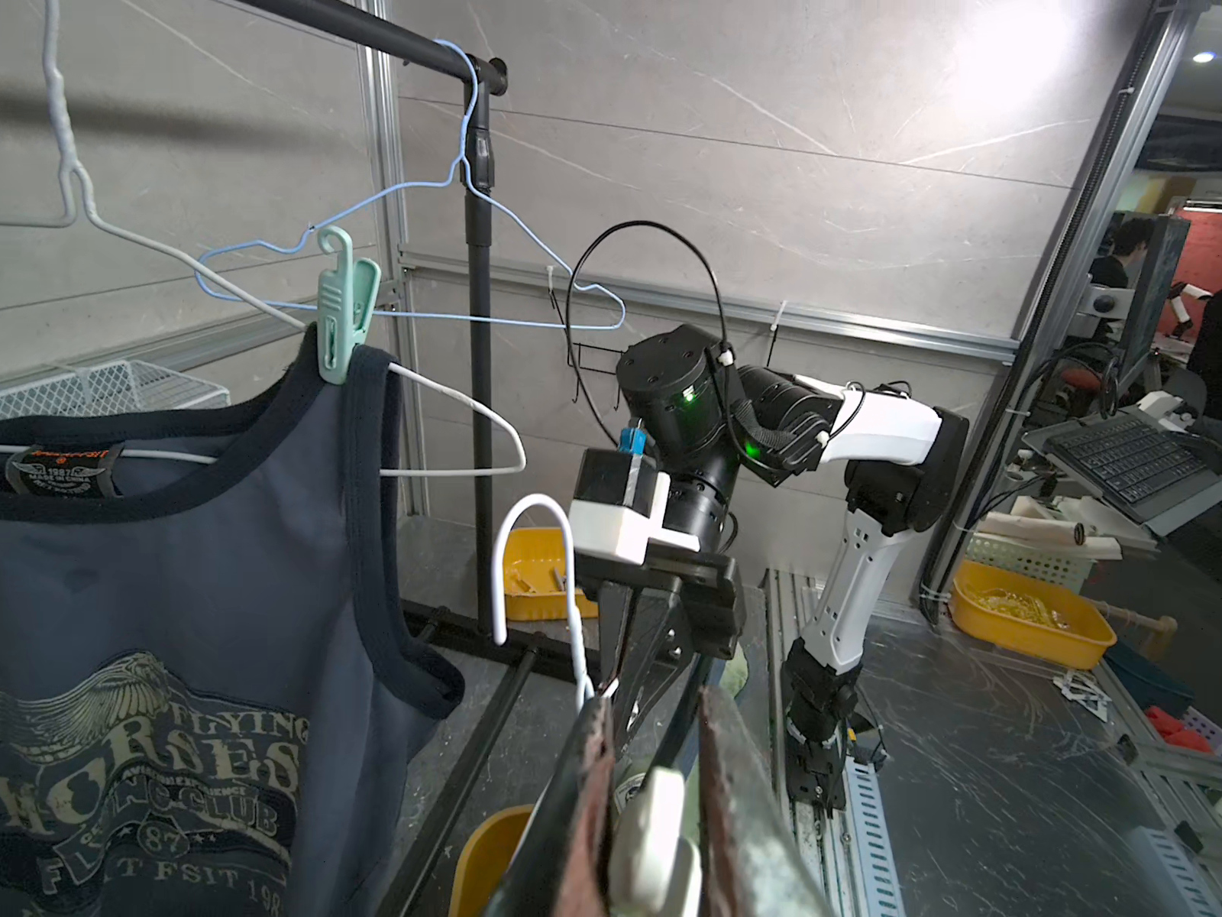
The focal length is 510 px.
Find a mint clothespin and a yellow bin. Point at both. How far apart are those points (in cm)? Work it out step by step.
Mint clothespin: pixel (345, 284), depth ≈ 23.0 cm
Yellow bin: pixel (1078, 644), depth ≈ 84.9 cm
Difference across the image ≈ 92.2 cm
Depth difference = 84.9 - 23.0 = 61.9 cm
Straight-line distance = sqrt(difference across the image^2 + depth difference^2) = sqrt(92.2^2 + 61.9^2) = 111.1 cm
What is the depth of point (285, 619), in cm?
30.4
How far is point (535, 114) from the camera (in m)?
0.767
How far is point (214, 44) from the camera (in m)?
0.552
